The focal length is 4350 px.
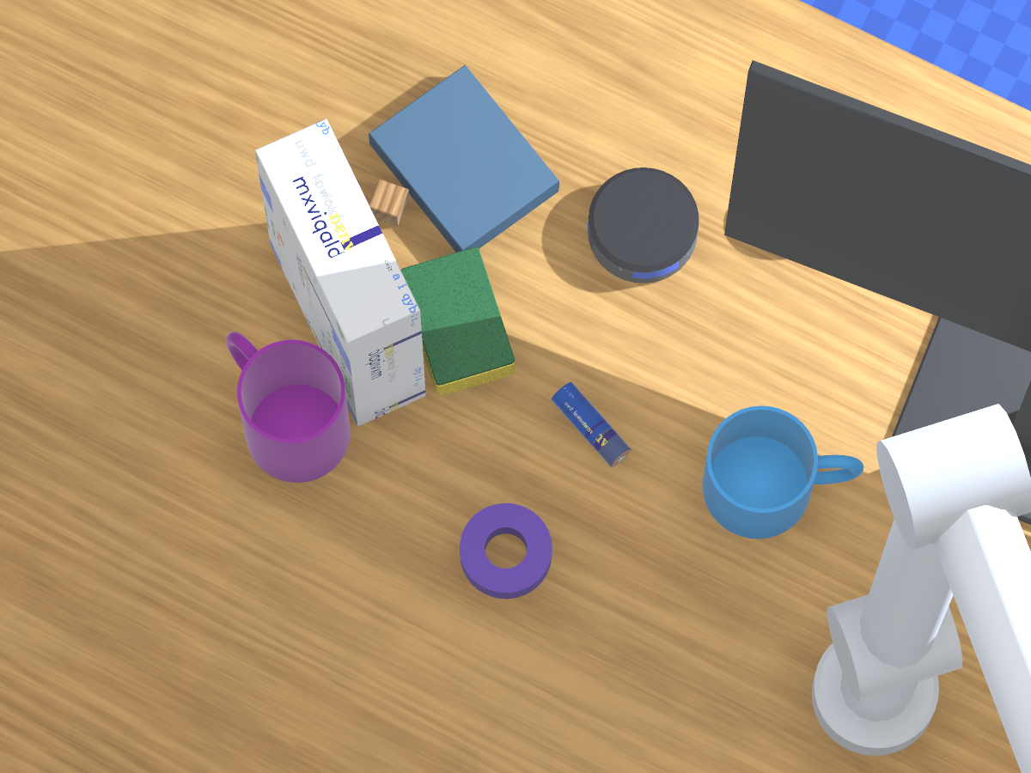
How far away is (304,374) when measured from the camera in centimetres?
329.7

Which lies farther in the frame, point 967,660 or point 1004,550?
point 967,660

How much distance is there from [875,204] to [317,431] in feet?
1.71

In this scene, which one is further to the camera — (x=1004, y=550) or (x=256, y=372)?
(x=256, y=372)

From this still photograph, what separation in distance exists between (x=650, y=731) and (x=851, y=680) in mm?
229

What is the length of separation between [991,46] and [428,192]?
3.500ft

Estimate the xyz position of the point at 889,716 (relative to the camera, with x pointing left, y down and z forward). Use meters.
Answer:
(-0.276, 0.244, 3.208)

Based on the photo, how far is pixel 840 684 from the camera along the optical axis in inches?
127.03

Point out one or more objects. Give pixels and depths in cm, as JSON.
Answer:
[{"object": "cube", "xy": [388, 202], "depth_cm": 334.6}, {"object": "can", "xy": [643, 225], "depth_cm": 333.0}]

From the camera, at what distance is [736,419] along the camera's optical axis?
128.09 inches

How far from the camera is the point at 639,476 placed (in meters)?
3.31

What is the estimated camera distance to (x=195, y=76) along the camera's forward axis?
3.40 m

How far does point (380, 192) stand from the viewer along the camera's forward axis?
10.986 feet

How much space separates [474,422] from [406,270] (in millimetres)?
127

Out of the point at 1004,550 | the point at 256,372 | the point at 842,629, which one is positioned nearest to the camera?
the point at 1004,550

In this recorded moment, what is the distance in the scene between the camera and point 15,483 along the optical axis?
3.31m

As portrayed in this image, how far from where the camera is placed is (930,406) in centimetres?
331.5

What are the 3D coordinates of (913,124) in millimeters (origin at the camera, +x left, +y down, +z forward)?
(-263, -173, 2873)
